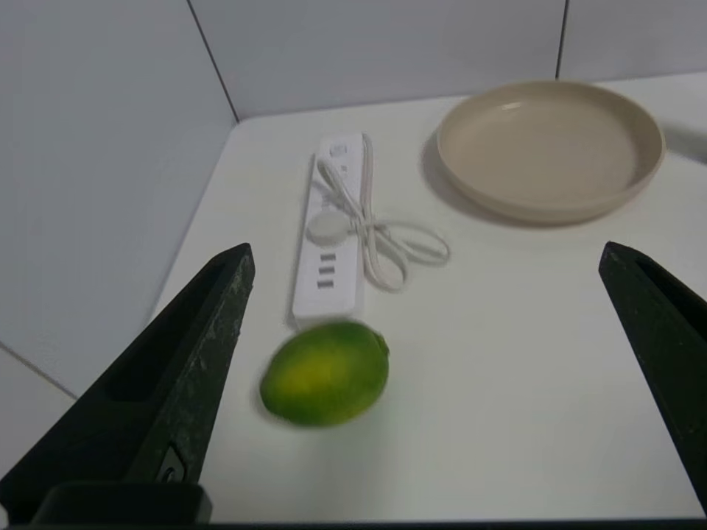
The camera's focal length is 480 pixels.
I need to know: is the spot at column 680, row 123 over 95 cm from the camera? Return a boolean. False
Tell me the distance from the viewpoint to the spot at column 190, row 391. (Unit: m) About 0.083 m
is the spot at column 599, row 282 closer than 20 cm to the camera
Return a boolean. False
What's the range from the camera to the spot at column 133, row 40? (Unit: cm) About 42.6 cm
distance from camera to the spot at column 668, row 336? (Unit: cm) About 8.8 cm
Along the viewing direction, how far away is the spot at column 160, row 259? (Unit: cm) About 45.5 cm
